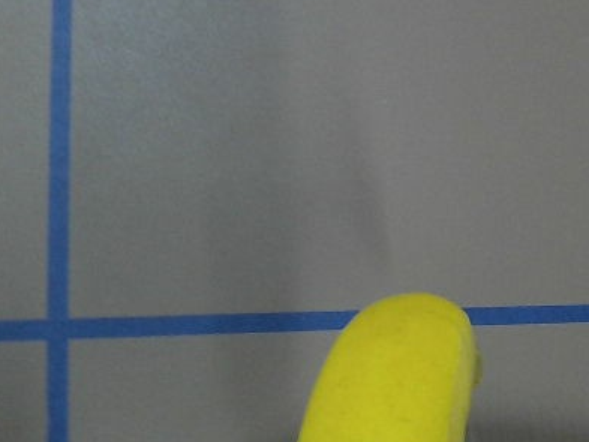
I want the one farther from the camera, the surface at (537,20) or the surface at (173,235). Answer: That would be the surface at (537,20).
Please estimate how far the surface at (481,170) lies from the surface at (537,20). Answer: About 4.2 inches, straight-line.
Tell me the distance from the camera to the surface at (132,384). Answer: The camera is 13.4 inches from the surface at (132,384).
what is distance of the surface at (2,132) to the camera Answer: Approximately 14.0 inches.
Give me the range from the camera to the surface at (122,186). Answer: Roughly 14.2 inches.
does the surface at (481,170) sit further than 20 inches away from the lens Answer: No.
